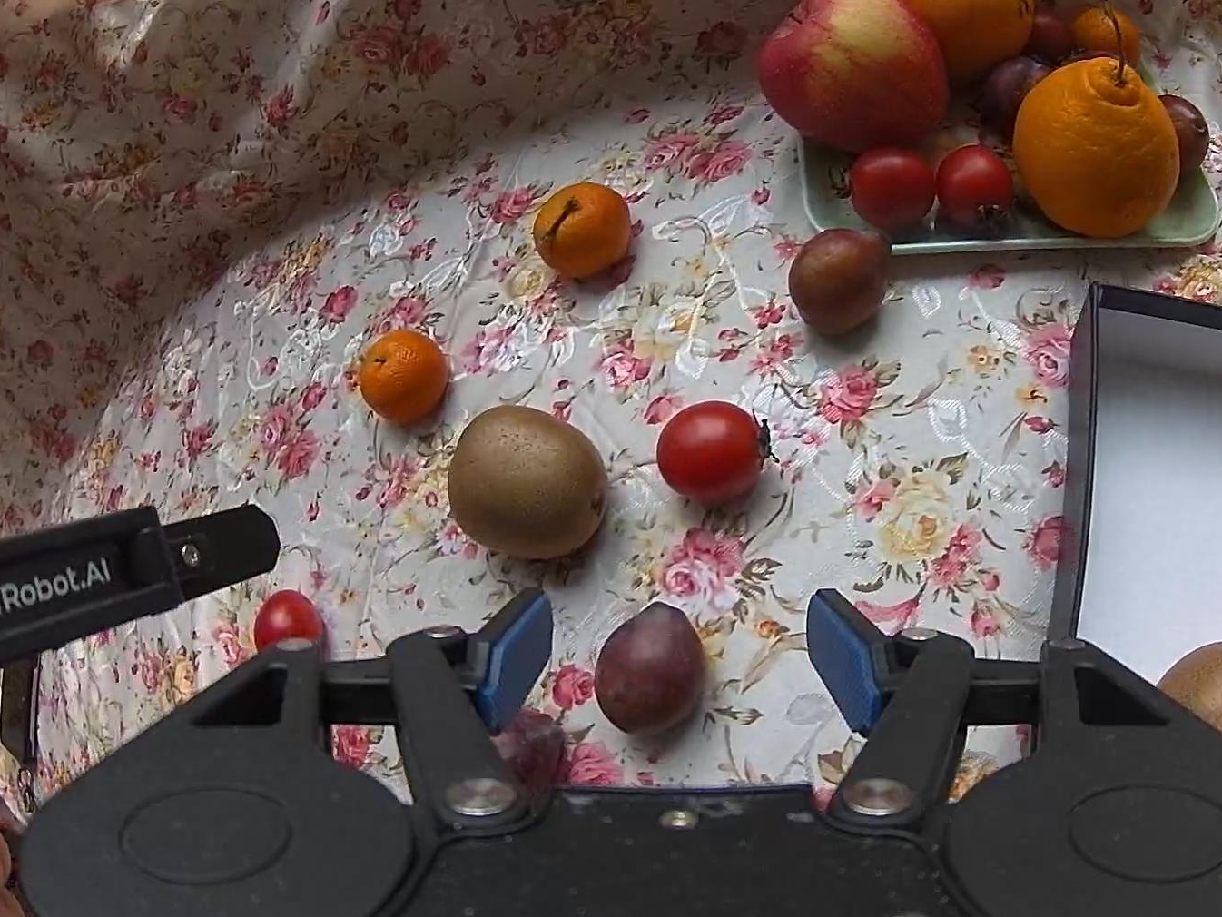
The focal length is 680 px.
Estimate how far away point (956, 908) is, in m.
0.041
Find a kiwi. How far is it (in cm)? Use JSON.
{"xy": [526, 478], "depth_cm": 21.5}
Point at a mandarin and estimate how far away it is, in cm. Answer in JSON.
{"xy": [404, 368], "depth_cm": 26.5}
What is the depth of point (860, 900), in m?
0.043
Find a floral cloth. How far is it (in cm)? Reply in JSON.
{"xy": [243, 142], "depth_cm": 33.1}
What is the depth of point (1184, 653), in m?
0.169
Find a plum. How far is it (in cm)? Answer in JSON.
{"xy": [652, 658], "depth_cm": 19.5}
